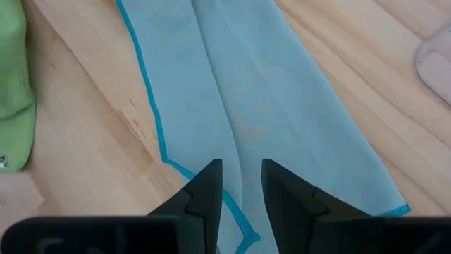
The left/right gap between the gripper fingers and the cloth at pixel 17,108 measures 26 centimeters left.
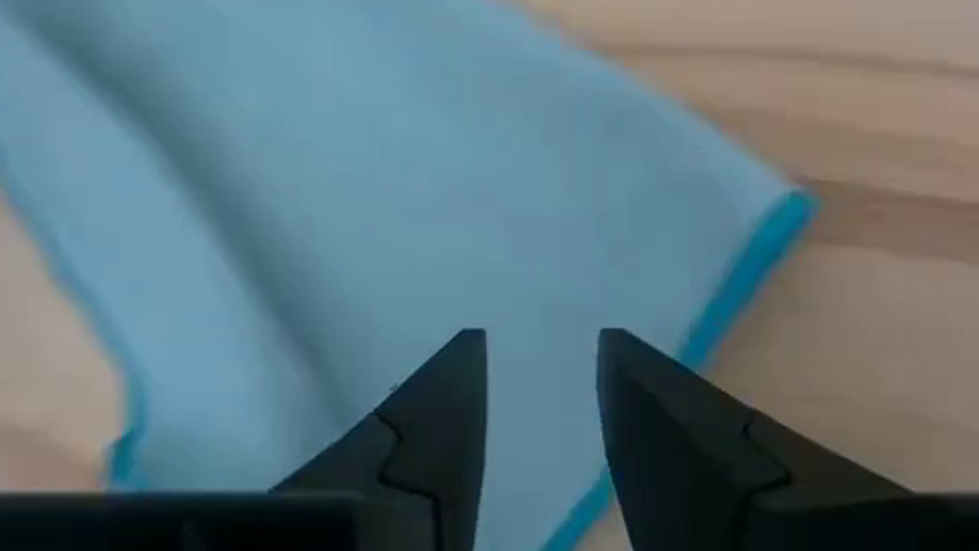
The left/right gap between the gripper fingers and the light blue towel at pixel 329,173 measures 6 centimeters left.
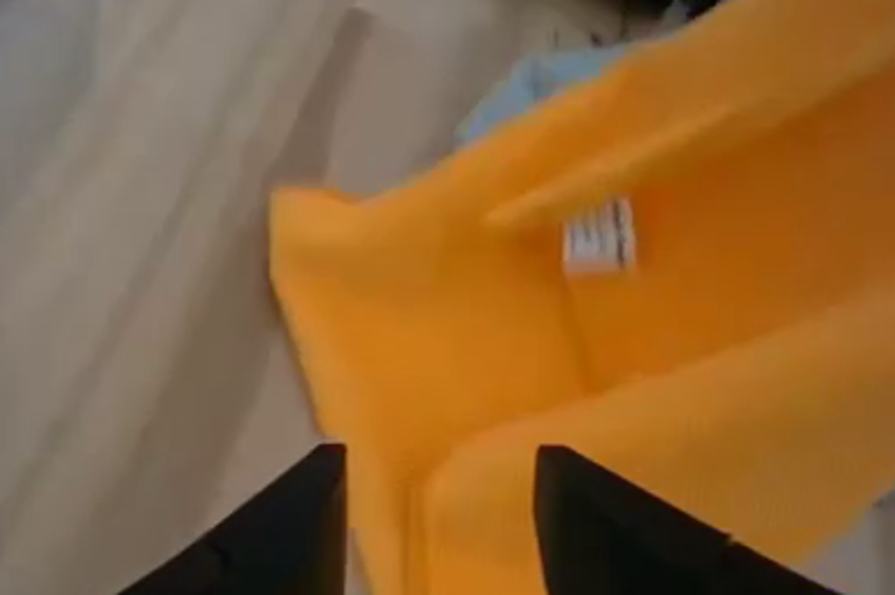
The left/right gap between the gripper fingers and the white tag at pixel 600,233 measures 6 centimeters right.
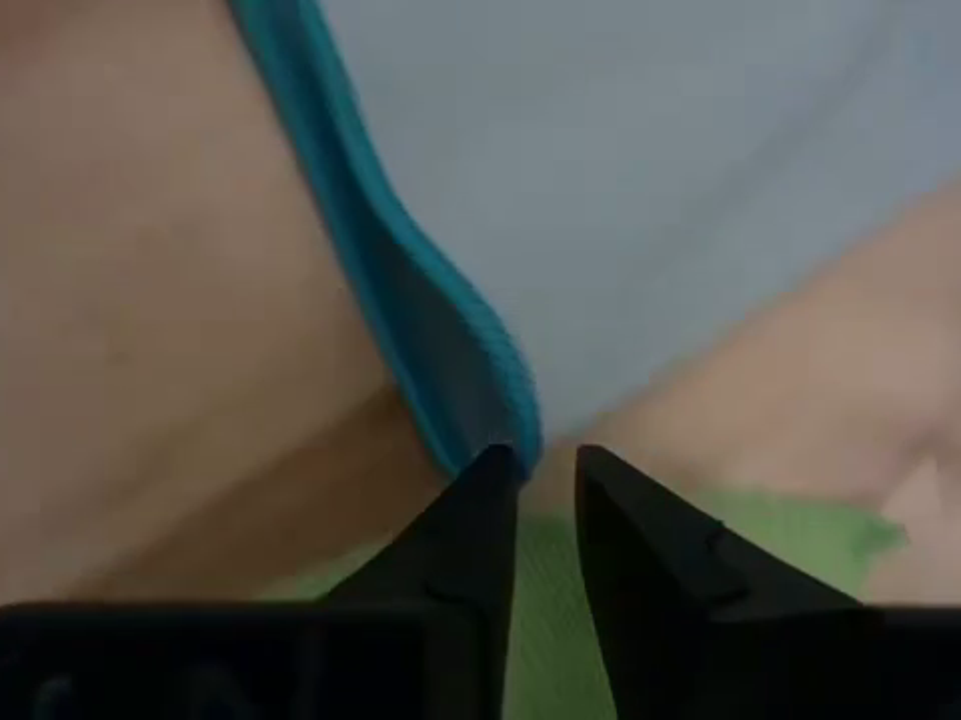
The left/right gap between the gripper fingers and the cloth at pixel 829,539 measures 10 centimeters right.
